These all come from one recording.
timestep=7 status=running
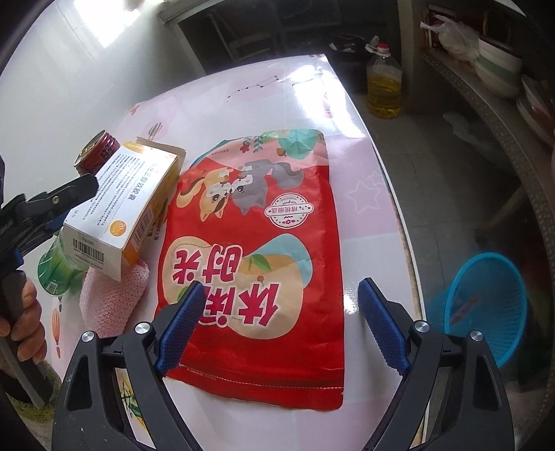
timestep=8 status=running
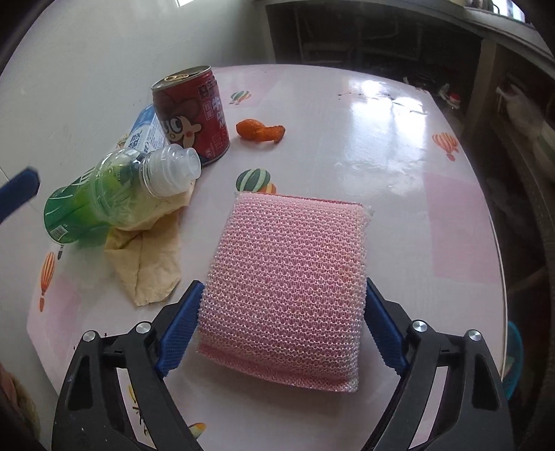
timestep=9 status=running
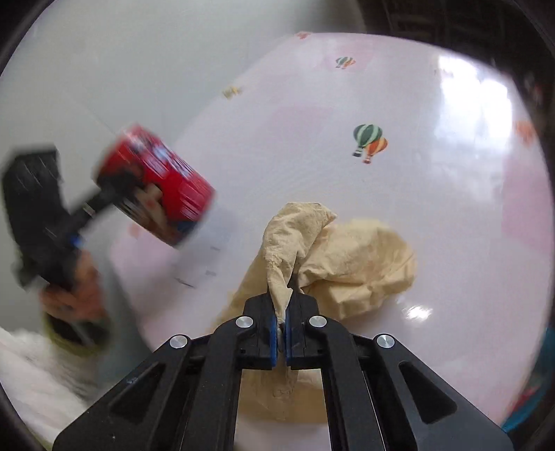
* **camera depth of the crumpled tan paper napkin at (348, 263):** 10.6 cm.
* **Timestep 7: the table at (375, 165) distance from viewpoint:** 15.3 cm.
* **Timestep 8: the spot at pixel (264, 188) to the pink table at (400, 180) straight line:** 11.4 cm.
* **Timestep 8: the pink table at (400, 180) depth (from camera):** 15.3 cm.
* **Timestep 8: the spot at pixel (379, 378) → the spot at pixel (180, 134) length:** 23.2 cm.
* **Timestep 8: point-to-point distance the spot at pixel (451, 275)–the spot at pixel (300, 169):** 14.5 cm.
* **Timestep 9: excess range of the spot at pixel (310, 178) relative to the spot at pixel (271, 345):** 11.9 cm.
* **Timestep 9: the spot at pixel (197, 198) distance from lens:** 16.8 cm.
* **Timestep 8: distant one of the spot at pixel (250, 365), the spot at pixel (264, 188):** The spot at pixel (264, 188).
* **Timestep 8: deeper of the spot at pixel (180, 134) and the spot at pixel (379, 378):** The spot at pixel (180, 134).
